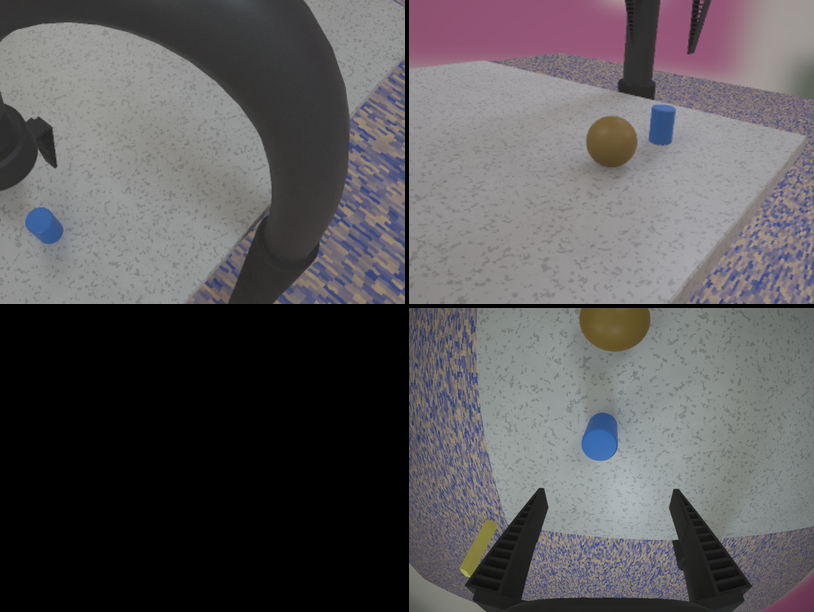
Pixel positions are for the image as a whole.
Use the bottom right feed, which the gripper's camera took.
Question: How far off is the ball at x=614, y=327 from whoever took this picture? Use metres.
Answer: 0.142

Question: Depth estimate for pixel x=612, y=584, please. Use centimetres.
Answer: 201.8

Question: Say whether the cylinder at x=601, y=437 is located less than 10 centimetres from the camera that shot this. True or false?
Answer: False.

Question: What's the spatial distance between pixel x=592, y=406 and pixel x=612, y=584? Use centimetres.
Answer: 230.0

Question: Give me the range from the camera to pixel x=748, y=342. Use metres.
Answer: 0.189

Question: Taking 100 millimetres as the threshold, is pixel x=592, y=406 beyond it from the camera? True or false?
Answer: True.

